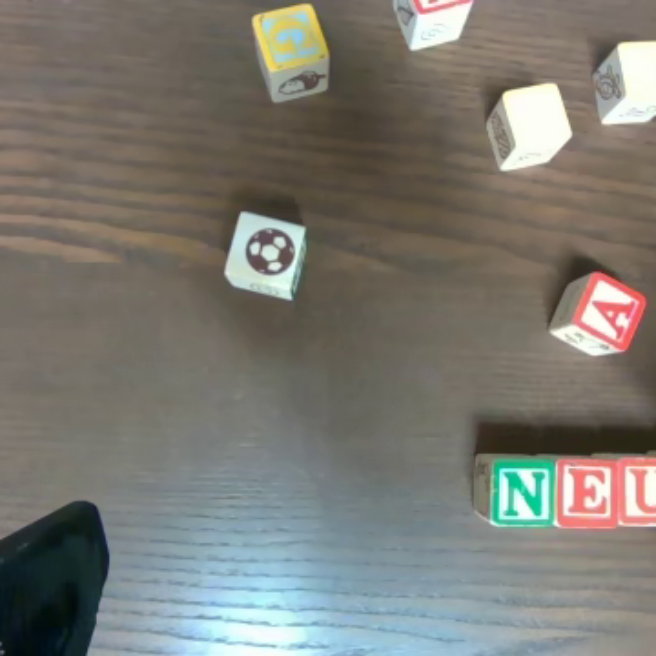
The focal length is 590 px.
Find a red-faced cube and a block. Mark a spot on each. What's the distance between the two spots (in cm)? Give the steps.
Red-faced cube: at (587, 509), depth ≈ 26.6 cm
Block: at (287, 30), depth ≈ 27.8 cm
Gap across the image ≈ 26.1 cm
Depth gap = 27.8 - 26.6 = 1.2 cm
Distance = √(gap across the image² + depth gap²) = √(26.1² + 1.2²) = 26.1 cm
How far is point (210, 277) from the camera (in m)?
0.289
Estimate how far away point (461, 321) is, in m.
0.301
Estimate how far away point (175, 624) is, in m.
0.267
